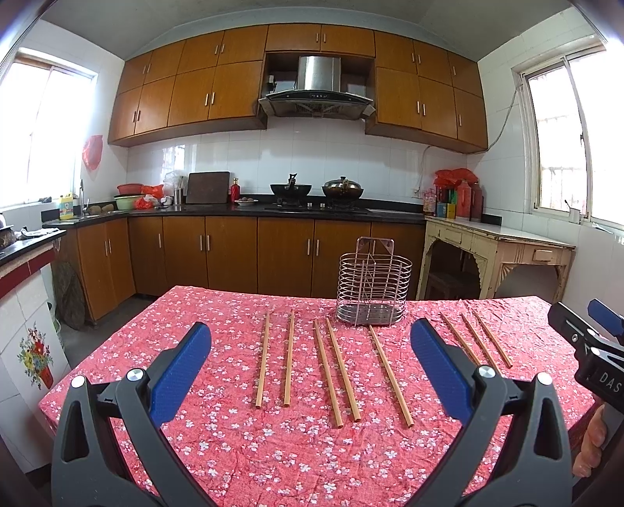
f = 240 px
Of point (270, 454) and point (442, 202), the one farther from the camera is point (442, 202).
Of point (300, 156) and the red floral tablecloth at pixel (273, 449), the one farther from the camera is point (300, 156).
Of point (501, 167) and point (176, 201), the one farther from the camera is point (176, 201).
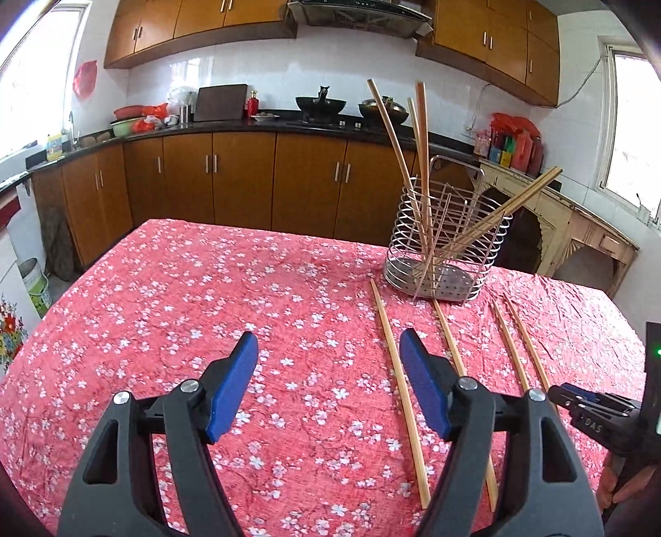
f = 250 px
Of the red floral tablecloth at pixel (206, 313) and point (546, 265), the one farther from the camera is point (546, 265).
Of point (300, 170) and point (280, 359), the one farther from the camera is point (300, 170).
Of point (442, 123) and point (450, 272), the one farther from the camera is point (442, 123).
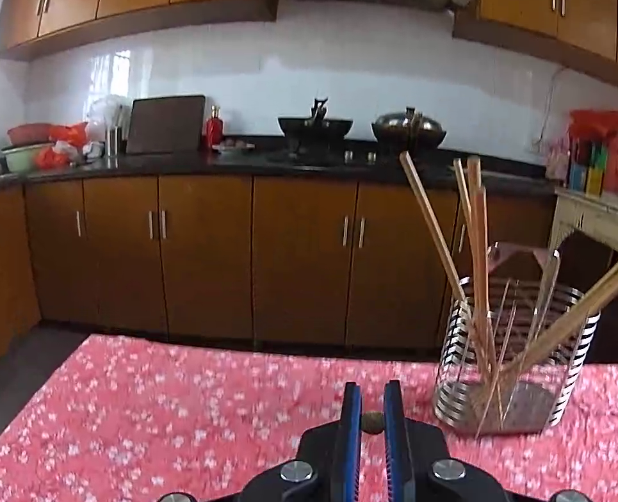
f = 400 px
Of the red floral table at pixel (120, 455) and point (126, 277), the one farther from the camera is point (126, 277).
Of point (195, 244) and point (582, 431), the one farther from the camera is point (195, 244).
Of point (579, 80) and point (531, 315), the one farther from the camera is point (579, 80).
